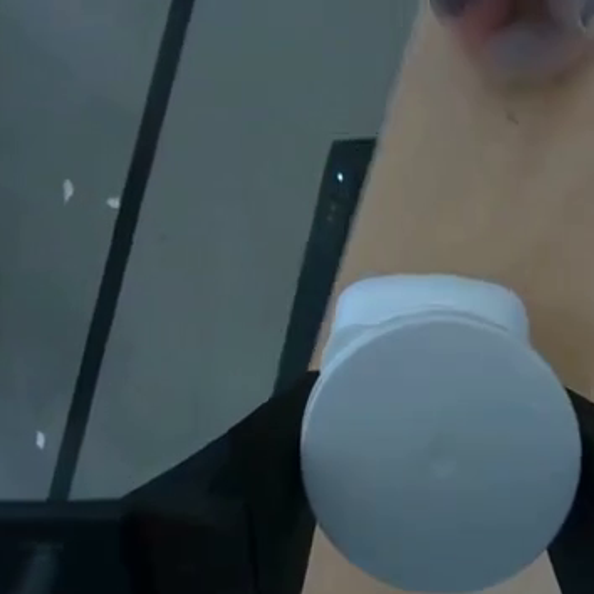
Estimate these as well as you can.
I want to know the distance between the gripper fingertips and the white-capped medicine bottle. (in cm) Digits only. 3.4
